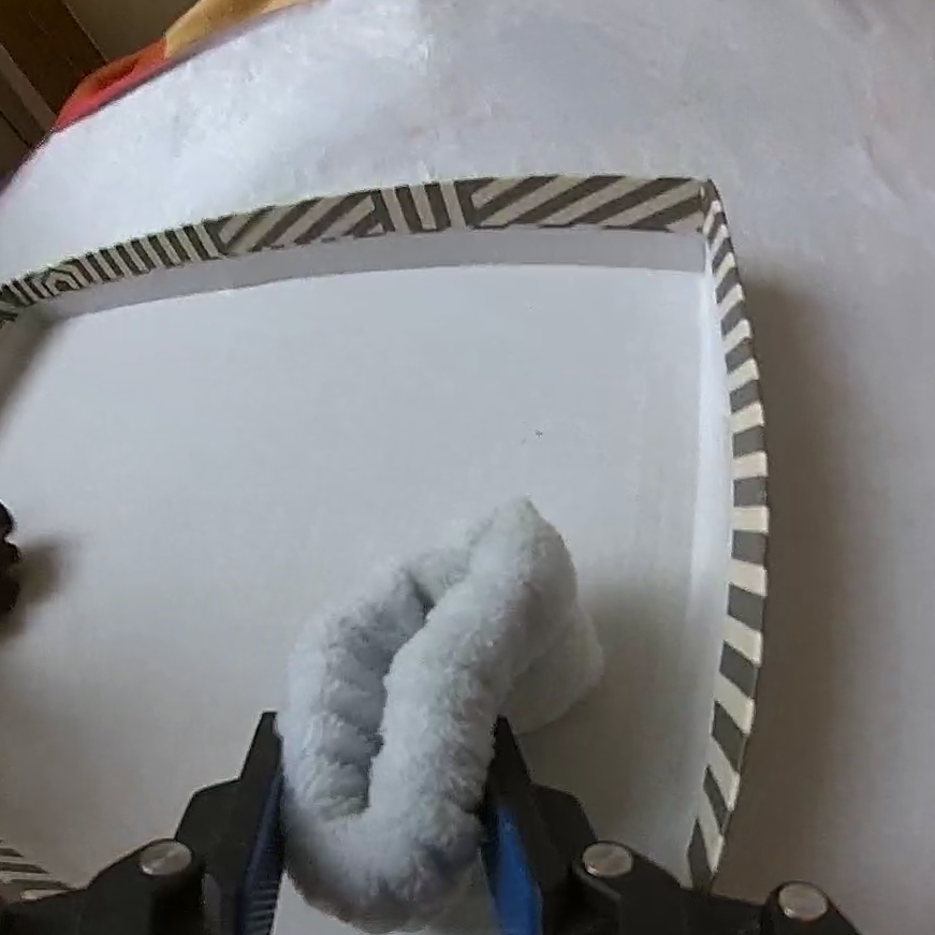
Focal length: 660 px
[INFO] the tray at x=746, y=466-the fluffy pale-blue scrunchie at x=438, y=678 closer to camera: The fluffy pale-blue scrunchie
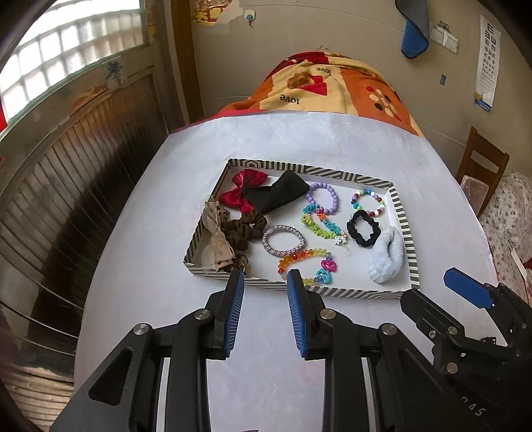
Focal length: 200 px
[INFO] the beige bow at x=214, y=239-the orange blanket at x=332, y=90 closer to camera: The beige bow
